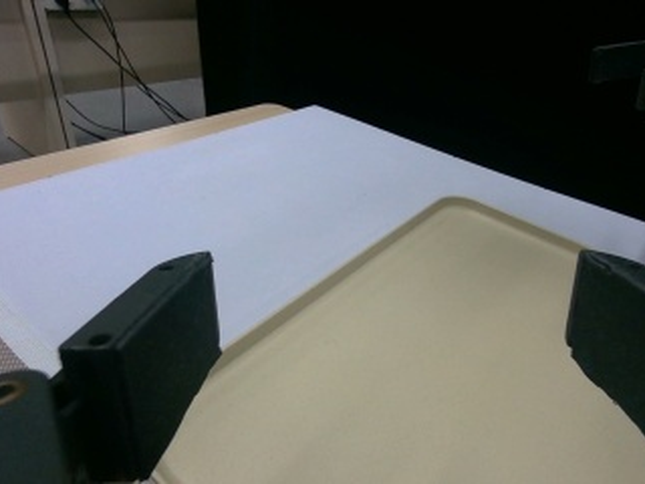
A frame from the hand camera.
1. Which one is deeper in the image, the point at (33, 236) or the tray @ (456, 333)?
the point at (33, 236)
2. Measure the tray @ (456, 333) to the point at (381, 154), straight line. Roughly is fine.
0.33 m
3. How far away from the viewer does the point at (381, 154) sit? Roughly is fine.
0.58 m
